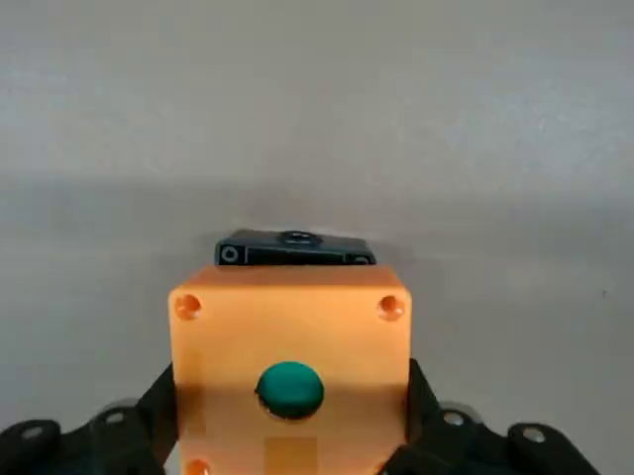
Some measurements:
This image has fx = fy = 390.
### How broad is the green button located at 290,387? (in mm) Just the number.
22

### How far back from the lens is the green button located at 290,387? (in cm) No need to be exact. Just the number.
13

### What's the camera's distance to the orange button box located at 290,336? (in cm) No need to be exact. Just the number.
12

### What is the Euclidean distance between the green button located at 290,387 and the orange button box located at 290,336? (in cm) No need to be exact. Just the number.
2

